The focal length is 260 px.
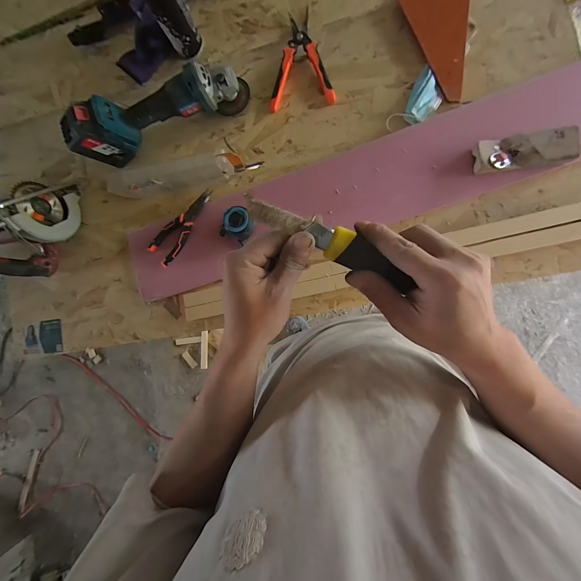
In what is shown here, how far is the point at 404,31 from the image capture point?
1.716ft

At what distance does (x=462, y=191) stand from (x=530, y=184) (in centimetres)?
11.2

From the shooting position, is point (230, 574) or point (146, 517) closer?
point (230, 574)

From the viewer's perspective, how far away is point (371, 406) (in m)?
0.220

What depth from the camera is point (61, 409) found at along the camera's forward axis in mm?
1711

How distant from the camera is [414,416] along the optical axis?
0.211 meters

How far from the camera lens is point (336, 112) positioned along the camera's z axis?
54.2 cm

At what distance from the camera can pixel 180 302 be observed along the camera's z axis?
572 millimetres

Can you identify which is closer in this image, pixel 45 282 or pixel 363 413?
pixel 363 413

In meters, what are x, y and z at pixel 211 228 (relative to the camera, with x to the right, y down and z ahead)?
(-0.175, -0.137, 0.572)

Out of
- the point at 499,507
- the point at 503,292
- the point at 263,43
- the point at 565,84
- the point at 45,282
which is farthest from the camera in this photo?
the point at 503,292

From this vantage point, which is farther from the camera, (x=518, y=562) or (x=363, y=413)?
(x=363, y=413)

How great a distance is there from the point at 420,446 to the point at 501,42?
738 millimetres

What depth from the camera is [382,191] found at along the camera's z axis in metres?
0.510

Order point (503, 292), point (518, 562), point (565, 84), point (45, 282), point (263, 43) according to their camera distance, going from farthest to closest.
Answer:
point (503, 292)
point (45, 282)
point (263, 43)
point (565, 84)
point (518, 562)

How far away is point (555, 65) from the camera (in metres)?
0.467

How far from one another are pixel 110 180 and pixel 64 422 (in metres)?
1.954

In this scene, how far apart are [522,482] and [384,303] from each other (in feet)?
0.450

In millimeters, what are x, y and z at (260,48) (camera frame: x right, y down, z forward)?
(-66, -538, 574)

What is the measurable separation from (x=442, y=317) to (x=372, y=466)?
117 mm

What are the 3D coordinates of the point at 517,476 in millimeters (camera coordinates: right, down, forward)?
(142, 117, 162)

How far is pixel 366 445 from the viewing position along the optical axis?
0.193 metres

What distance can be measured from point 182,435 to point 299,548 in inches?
6.95
